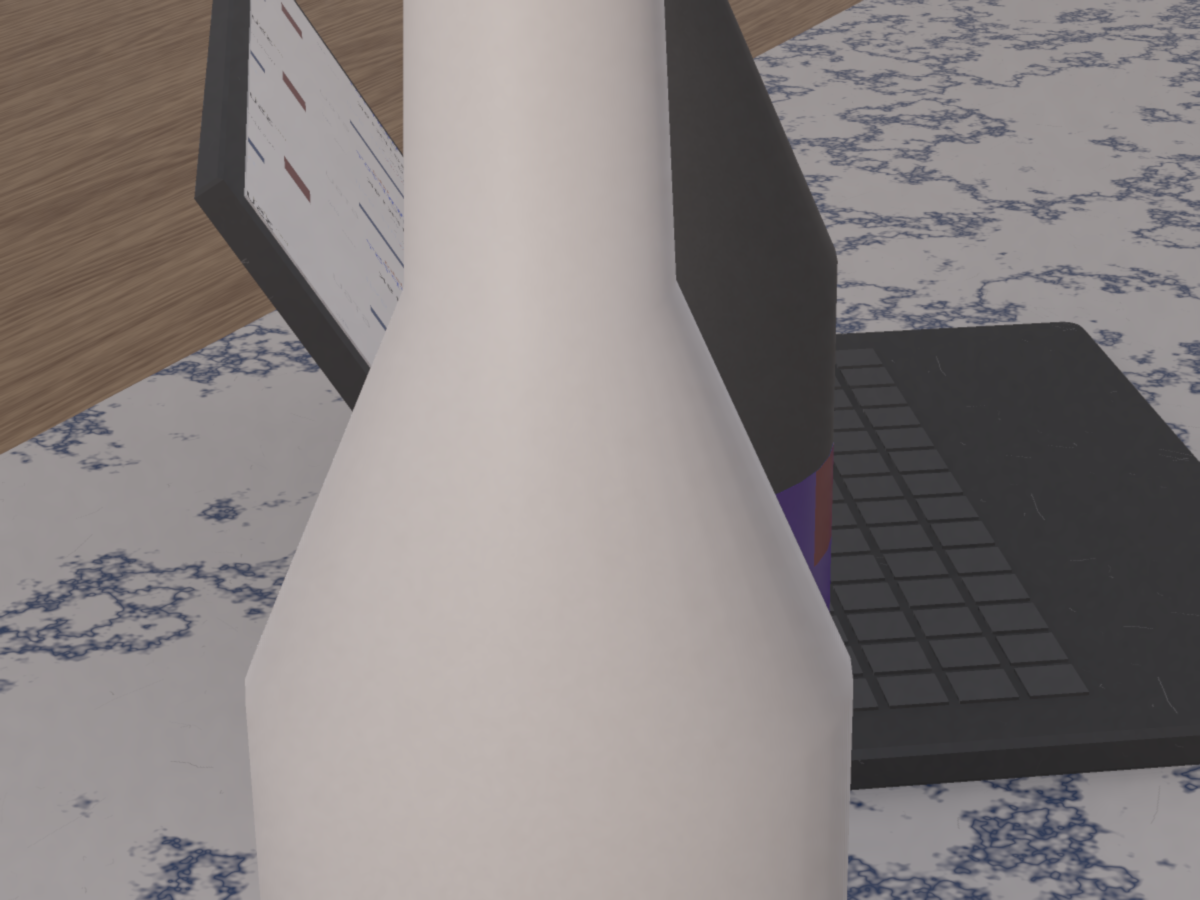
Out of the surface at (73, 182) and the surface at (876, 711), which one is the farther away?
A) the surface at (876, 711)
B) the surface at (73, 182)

B

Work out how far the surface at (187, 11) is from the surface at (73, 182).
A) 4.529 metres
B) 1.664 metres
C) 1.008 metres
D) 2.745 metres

C

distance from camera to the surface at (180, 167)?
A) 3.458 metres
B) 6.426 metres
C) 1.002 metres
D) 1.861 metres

A

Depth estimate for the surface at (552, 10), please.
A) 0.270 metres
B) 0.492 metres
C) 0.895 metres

A

